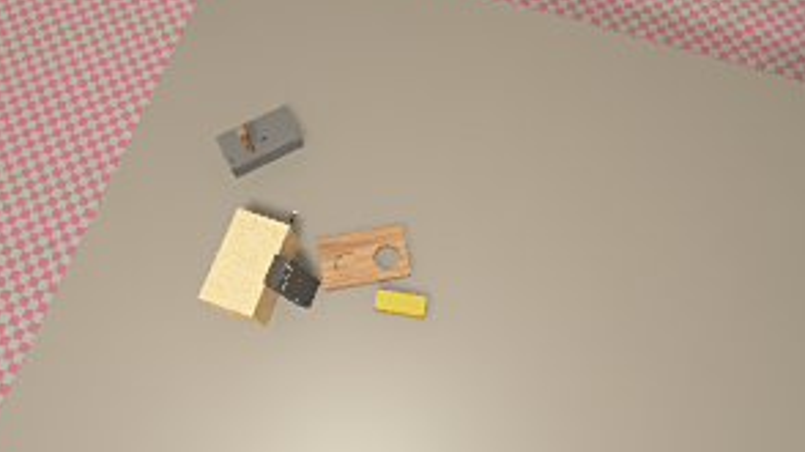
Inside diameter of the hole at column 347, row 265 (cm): 3.8cm
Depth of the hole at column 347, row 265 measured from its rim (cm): 0.7cm
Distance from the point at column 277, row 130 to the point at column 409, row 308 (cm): 32.5cm
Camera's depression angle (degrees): 72°
